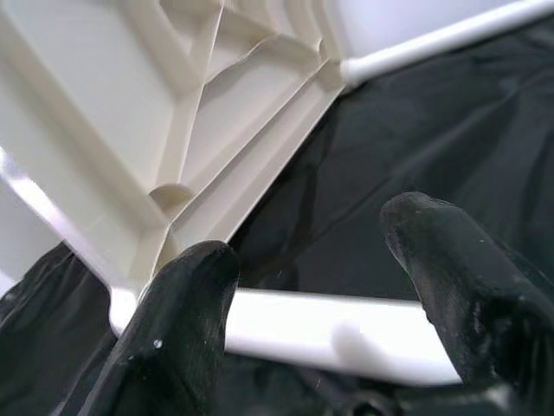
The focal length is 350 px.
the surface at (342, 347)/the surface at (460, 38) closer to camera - the surface at (342, 347)
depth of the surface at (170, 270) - 7.6cm
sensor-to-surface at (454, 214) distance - 8.0cm
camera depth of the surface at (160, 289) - 7.0cm
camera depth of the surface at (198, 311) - 7.2cm
